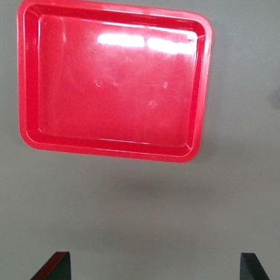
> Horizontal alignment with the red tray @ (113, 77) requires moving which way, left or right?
left
